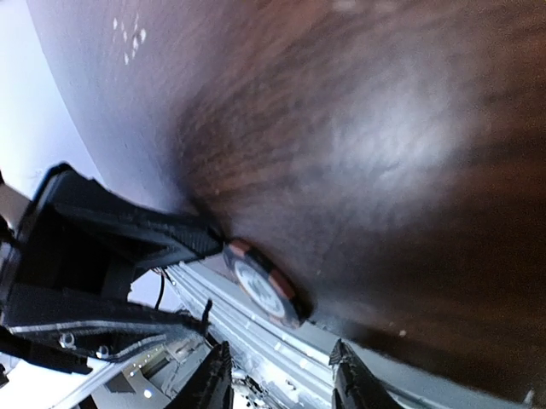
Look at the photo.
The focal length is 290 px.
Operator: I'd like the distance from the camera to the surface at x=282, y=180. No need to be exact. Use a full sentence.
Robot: The estimated depth of the surface at x=282, y=180 from the camera is 6 cm.
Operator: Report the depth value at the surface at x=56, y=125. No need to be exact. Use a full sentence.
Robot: Seen from the camera, the surface at x=56, y=125 lies at a depth of 51 cm.
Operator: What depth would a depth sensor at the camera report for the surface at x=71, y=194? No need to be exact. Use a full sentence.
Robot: The estimated depth of the surface at x=71, y=194 from the camera is 10 cm.
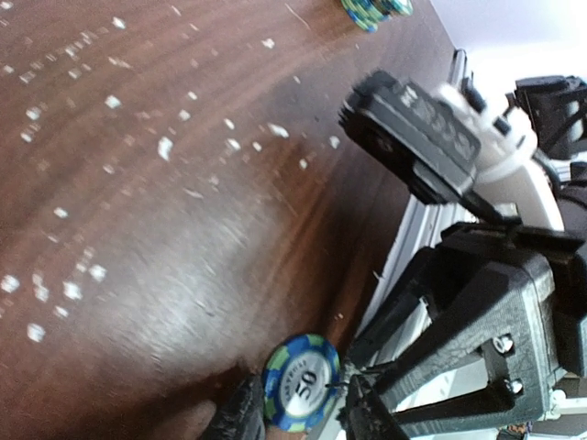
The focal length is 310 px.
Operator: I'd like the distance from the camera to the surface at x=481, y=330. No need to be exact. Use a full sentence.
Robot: The estimated depth of the surface at x=481, y=330 from the camera is 8 cm.
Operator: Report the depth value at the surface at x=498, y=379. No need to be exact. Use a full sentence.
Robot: Seen from the camera, the surface at x=498, y=379 lies at a depth of 9 cm.
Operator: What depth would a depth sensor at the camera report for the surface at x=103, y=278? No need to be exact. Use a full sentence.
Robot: The estimated depth of the surface at x=103, y=278 from the camera is 7 cm.
